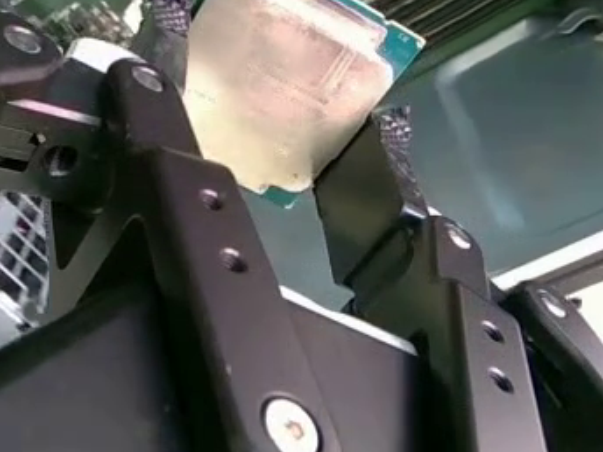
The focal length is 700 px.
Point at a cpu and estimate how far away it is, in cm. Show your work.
Pixel: (295, 86)
Edge pixels: (190, 26), (358, 127)
Span in the image = √((358 − 190)² + (127 − 26)²) = 196 px
True span ≈ 4.2 cm
Depth = focal length × true span / span in the image = 700 × 4.2 / 196 = 15.0 cm
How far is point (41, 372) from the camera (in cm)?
6.2
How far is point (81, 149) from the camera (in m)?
0.104
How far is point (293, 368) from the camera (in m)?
0.068
